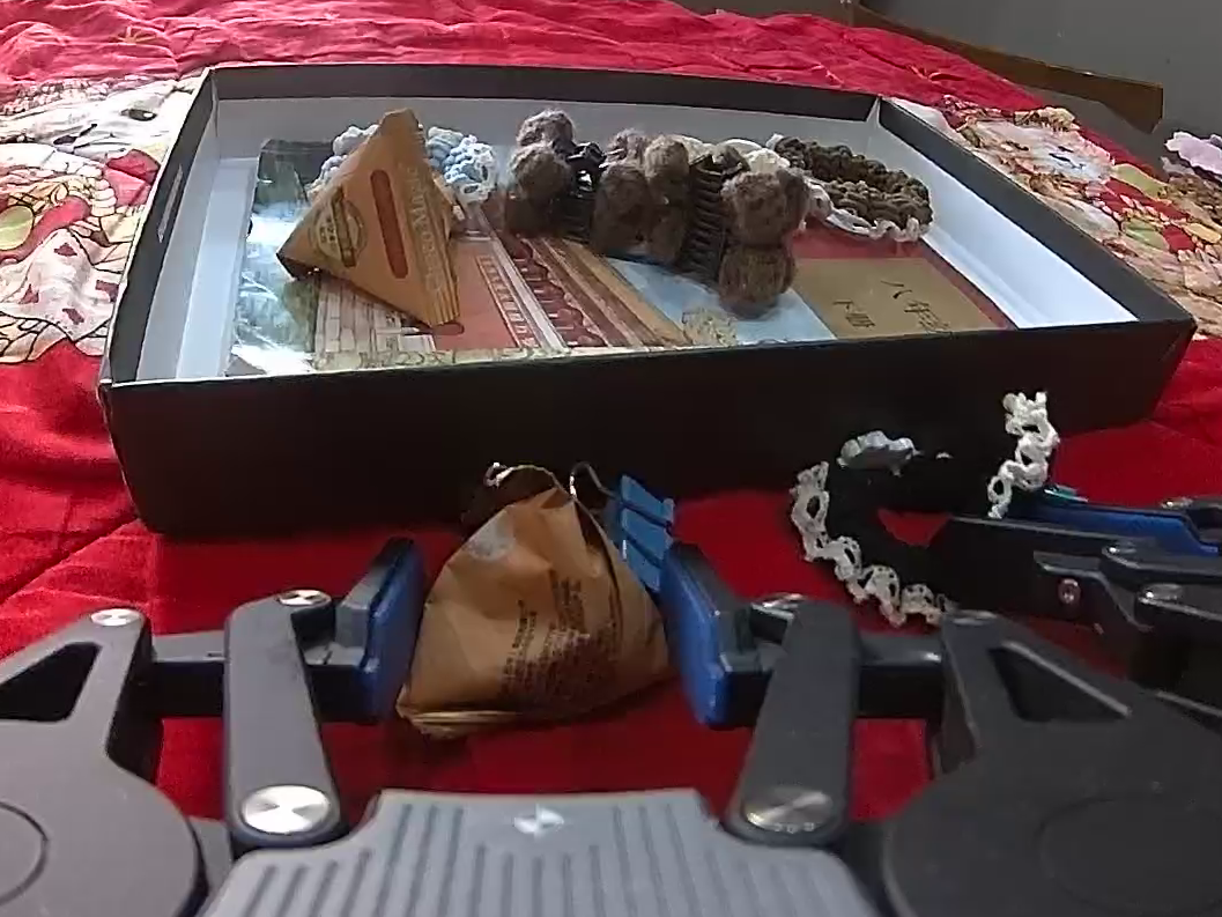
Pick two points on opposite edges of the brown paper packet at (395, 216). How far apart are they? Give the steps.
Real size ~ 4.4 cm
Opposite edges: (365, 291), (423, 147)
Size in pixels = sqrt((423 - 365)**2 + (291 - 147)**2) = 155 px
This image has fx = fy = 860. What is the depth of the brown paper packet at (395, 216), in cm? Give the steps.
Distance from the camera = focal length * real size / size in pixels = 860 * 4.4 / 155 = 24.4 cm
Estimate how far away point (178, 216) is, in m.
0.25
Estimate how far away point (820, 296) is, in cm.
28.2
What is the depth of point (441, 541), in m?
0.18
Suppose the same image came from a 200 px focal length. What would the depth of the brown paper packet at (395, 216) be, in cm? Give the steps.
Distance from the camera = focal length * real size / size in pixels = 200 * 4.4 / 155 = 5.7 cm
